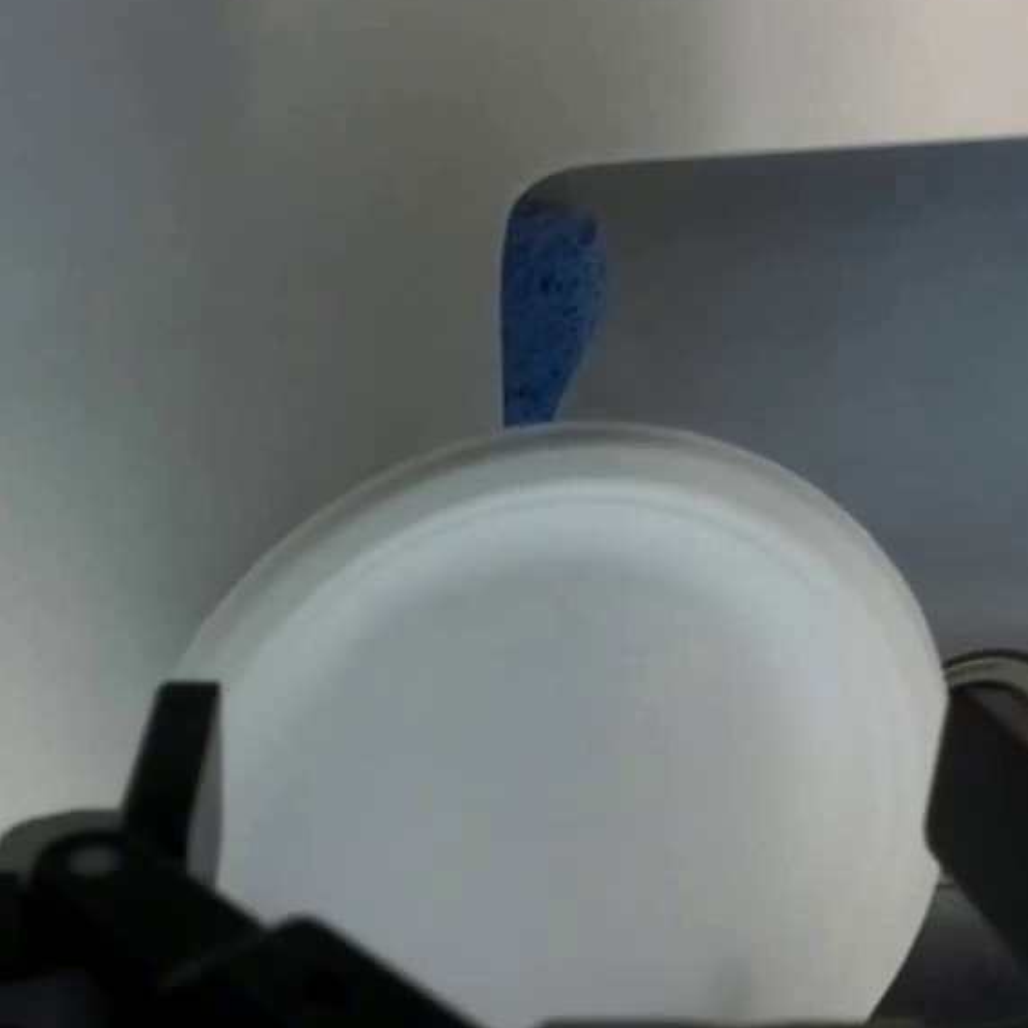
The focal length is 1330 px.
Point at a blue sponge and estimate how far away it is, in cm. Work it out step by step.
Position in the image: (556, 297)
Opposite edges: (500, 307), (599, 313)
Apparent size = sqrt((599 - 500)**2 + (313 - 307)**2) = 99 px
Physical size ~ 2.6 cm
Distance from the camera = focal length * physical size / apparent size = 1330 * 2.6 / 99 = 34.9 cm
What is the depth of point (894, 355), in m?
0.433
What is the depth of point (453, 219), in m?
0.322
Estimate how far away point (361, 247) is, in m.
0.320
